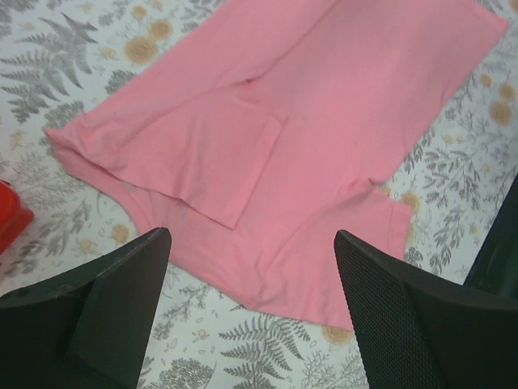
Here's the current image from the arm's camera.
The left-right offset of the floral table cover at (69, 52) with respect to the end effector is 231 mm left.
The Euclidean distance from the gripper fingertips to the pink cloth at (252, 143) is 269 mm.
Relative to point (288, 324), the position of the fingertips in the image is higher.
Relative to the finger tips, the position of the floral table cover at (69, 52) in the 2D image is higher.
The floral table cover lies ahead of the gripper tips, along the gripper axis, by 309 mm.
